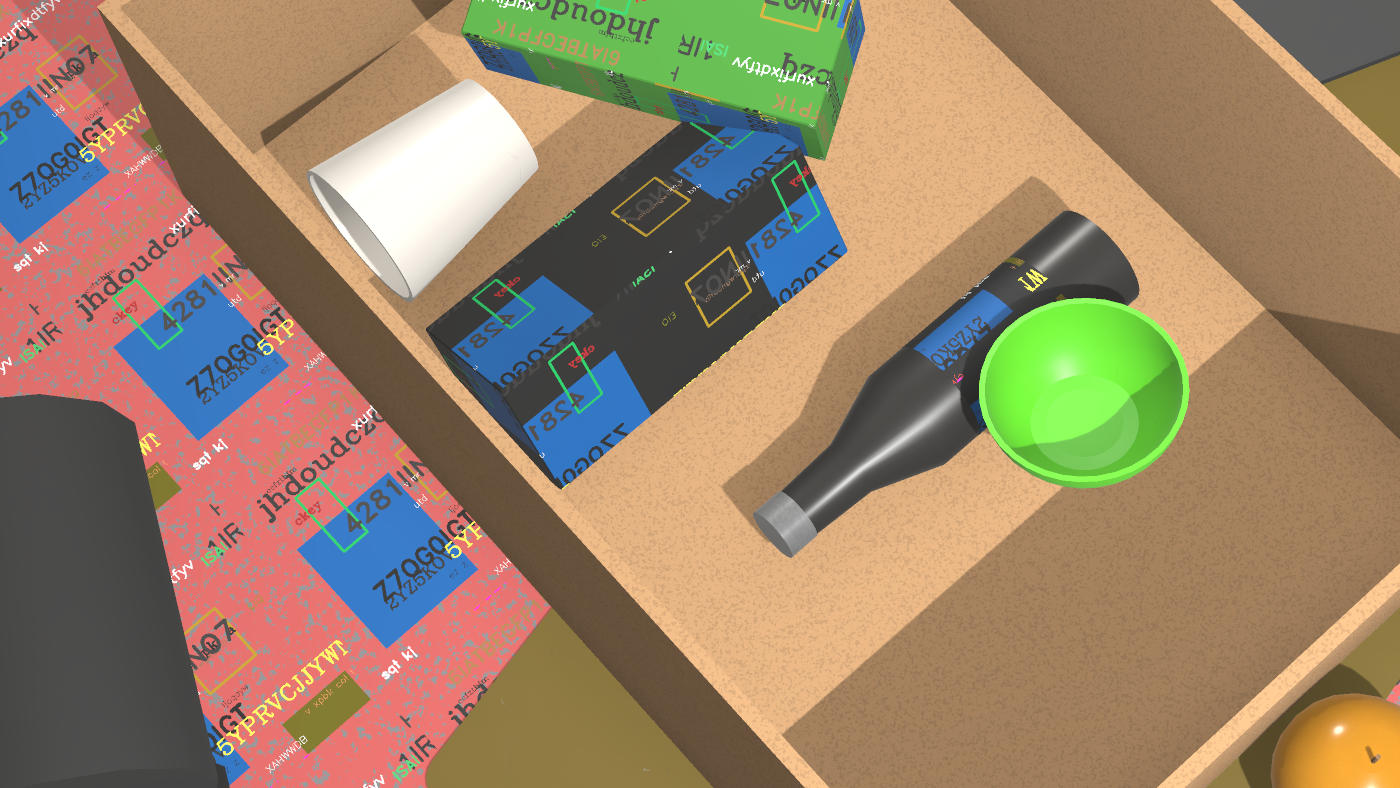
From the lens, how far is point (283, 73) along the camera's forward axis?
1437 mm

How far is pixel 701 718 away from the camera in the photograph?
1.248m

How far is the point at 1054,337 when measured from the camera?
54.52 inches

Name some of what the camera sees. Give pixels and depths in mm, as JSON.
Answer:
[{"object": "bowl", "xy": [1084, 392], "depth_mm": 1387}, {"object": "bottle", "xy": [942, 379], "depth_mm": 1375}]

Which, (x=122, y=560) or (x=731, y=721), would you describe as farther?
(x=731, y=721)

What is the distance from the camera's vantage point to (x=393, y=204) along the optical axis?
1.384 m

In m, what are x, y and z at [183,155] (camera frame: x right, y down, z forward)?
(-0.261, -0.121, 1.374)

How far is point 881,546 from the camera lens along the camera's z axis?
140.8cm

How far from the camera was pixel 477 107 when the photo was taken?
4.626 feet

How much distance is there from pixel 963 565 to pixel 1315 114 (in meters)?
0.301

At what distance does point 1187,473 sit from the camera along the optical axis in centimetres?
142.1

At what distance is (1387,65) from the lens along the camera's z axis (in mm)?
1502

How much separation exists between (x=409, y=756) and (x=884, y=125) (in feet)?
1.407

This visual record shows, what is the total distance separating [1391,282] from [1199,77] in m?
0.137

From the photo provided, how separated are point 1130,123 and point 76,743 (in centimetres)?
82.3

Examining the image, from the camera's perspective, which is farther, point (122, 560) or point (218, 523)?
point (218, 523)

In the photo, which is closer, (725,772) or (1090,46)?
(725,772)

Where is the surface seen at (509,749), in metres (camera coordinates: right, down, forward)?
(-0.097, 0.180, 1.377)
